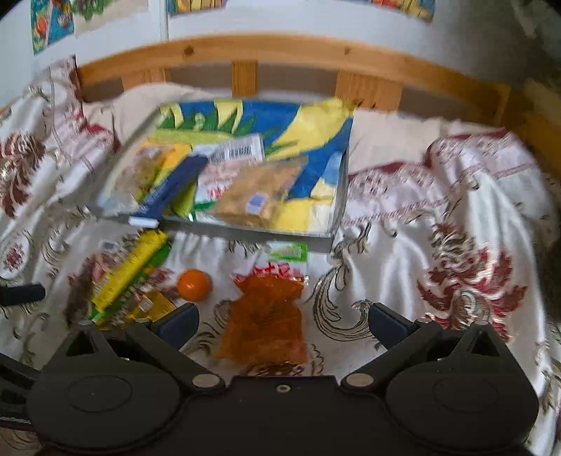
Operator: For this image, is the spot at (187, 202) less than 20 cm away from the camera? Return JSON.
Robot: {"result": false}
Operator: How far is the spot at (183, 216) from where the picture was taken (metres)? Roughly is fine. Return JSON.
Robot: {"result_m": 0.31}
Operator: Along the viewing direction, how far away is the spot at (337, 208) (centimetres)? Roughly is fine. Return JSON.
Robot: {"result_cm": 28}
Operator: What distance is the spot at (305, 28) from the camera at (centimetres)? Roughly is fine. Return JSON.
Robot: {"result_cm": 37}
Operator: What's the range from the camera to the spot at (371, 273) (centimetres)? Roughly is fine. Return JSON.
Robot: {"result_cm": 24}
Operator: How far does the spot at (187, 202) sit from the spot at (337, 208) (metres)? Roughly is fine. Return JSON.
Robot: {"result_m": 0.19}
